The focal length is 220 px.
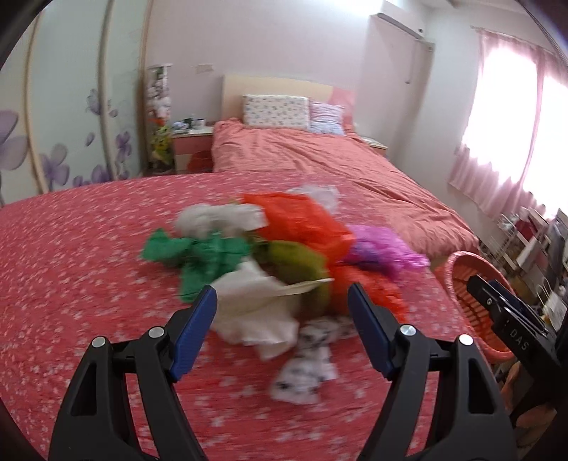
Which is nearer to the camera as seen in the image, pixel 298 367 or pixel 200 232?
pixel 298 367

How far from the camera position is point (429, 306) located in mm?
247

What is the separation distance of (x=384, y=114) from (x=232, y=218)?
10.067ft

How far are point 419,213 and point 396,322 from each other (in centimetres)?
114.7

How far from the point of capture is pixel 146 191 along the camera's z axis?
0.38 metres

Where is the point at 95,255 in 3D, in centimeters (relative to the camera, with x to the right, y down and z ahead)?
(-27.6, 3.5, 23.3)

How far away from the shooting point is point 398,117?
2.50 metres

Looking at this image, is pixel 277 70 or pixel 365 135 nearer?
pixel 277 70

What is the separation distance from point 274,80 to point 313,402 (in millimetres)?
2417

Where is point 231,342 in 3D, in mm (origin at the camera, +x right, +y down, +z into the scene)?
(-49, 106, 186)

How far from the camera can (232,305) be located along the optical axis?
0.17 m

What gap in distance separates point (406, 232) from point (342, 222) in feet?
1.98

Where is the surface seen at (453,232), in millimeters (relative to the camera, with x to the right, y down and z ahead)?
(910, 2, 915)

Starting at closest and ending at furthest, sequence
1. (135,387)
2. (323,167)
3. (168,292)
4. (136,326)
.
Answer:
1. (135,387)
2. (136,326)
3. (168,292)
4. (323,167)

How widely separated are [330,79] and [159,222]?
99.87 inches

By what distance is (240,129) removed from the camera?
70.96 inches

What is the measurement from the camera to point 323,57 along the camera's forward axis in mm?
1835

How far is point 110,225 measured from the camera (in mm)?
288

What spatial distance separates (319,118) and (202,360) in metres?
2.36

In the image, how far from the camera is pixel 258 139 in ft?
5.43

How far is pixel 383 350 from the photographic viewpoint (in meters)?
0.07

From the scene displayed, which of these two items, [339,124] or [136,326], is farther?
[339,124]

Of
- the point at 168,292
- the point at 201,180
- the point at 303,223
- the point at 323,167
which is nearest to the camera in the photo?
the point at 168,292
